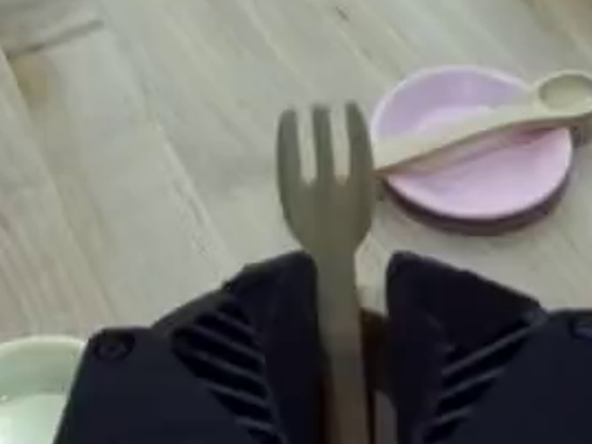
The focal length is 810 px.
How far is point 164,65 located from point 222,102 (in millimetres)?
36

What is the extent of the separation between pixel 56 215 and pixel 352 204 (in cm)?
15.0

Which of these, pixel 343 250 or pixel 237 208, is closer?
pixel 343 250

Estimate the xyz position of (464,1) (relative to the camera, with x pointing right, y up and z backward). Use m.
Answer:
(0.081, 0.106, -0.379)

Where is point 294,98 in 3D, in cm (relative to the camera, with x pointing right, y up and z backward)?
(0.0, 5.3, -34.2)

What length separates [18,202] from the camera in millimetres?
313

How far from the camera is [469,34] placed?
364 millimetres

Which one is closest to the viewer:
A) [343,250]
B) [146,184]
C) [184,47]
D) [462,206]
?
[343,250]

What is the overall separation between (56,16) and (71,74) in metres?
0.04

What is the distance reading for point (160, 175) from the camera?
31.9cm

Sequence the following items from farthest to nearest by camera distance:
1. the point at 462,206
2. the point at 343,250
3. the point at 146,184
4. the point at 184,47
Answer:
the point at 184,47 > the point at 146,184 > the point at 462,206 > the point at 343,250

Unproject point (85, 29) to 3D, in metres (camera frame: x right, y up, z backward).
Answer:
(-0.096, 0.088, -0.373)

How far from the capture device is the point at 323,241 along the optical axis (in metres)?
0.20

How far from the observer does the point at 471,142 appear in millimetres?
309

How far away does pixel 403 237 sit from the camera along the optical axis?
0.974 ft

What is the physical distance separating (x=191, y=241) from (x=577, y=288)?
5.50 inches

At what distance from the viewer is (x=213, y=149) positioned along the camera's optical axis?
32.7 centimetres

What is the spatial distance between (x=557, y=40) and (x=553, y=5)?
0.03 m

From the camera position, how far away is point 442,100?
0.33 m

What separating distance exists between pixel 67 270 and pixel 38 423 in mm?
59

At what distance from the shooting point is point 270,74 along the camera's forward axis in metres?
0.35

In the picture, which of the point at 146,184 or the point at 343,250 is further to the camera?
the point at 146,184
